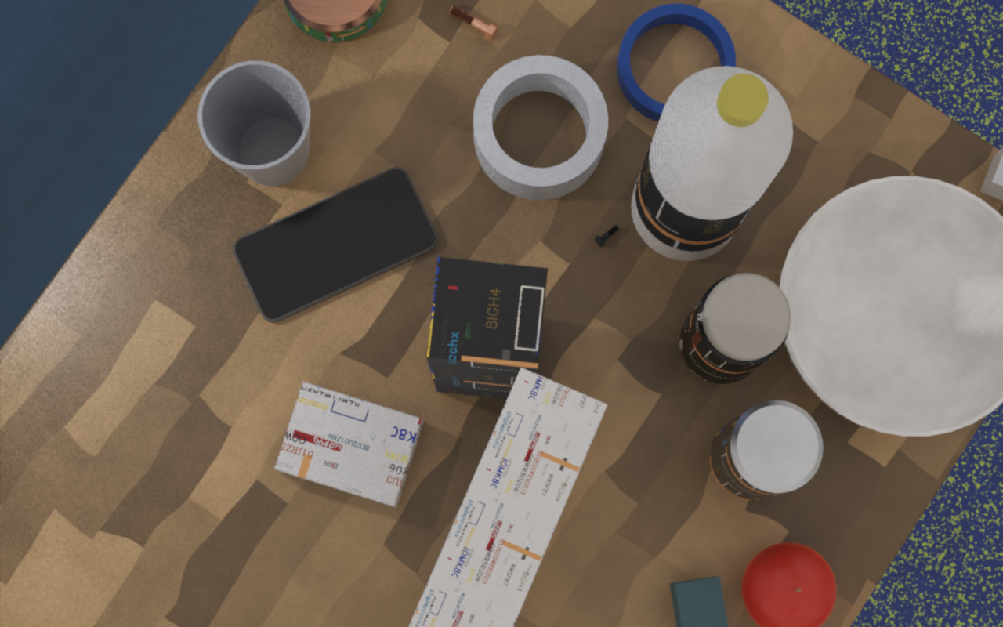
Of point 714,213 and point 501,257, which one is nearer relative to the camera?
point 714,213

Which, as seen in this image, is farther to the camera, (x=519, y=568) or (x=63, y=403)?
(x=63, y=403)

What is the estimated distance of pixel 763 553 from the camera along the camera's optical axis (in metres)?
1.254

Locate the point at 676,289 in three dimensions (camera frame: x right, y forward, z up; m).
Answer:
(0.139, 1.328, 0.019)

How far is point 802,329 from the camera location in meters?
1.299

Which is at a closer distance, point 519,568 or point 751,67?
point 519,568

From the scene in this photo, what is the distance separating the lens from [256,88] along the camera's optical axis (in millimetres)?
1286

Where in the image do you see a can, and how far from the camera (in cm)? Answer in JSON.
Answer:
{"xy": [766, 451], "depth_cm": 118.6}

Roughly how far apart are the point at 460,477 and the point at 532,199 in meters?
0.229

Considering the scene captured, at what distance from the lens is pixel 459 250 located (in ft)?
4.368

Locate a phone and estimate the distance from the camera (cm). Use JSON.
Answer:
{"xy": [334, 244], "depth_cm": 132.3}

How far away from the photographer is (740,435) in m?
1.188

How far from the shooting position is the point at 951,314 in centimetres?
131.9

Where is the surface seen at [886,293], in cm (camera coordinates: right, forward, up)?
(30.5, 132.4, 1.6)

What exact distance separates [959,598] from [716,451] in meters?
1.054

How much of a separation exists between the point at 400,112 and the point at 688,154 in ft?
1.101

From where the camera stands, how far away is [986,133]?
7.489 feet

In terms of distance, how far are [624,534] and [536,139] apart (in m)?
0.321

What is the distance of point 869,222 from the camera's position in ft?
4.296
